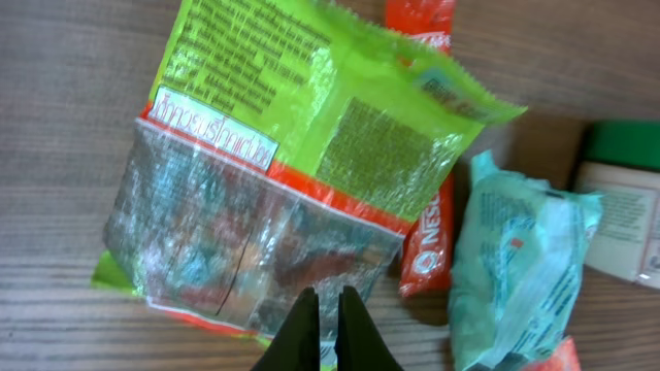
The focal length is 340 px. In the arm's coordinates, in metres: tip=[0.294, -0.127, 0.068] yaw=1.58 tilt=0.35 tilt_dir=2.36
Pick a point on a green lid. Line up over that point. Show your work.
Green lid: pixel (622, 143)
Spot straight below the gripper: (298, 238)
Gap right in the image: about 0.169 m
Gap up in the image: about 0.039 m
Image right, in the arm's axes = (cos(yaw), sin(yaw)) = (cos(1.58), sin(1.58)) = (-0.009, 1.000)
Image up, in the arm's axes = (-sin(yaw), cos(yaw)) = (-1.000, -0.009)
Move = gap right * image right + gap up * image up = 0.169 * (-0.009, 1.000) + 0.039 * (-1.000, -0.009) = (-0.041, 0.169) m
Target = tip + move = (0.294, -0.127) + (-0.041, 0.169) = (0.253, 0.042) m
Distance to move = sqrt((-0.041)^2 + 0.169^2) = 0.174 m
Lined up to begin with (within 0.02 m)? 0.174 >= 0.02, so no
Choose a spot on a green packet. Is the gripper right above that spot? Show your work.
Green packet: pixel (312, 119)
Spot straight below the gripper: (298, 238)
Gap right in the image: about 0.006 m
Gap up in the image: about 0.051 m
Image right, in the arm's axes = (cos(yaw), sin(yaw)) = (cos(1.58), sin(1.58)) = (-0.009, 1.000)
Image up, in the arm's axes = (-sin(yaw), cos(yaw)) = (-1.000, -0.009)
Move = gap right * image right + gap up * image up = 0.006 * (-0.009, 1.000) + 0.051 * (-1.000, -0.009) = (-0.051, 0.006) m
Target = tip + move = (0.294, -0.127) + (-0.051, 0.006) = (0.243, -0.121) m
Distance to move = sqrt((-0.051)^2 + 0.006^2) = 0.051 m
Lined up (within 0.02 m)? 0.051 >= 0.02, so no
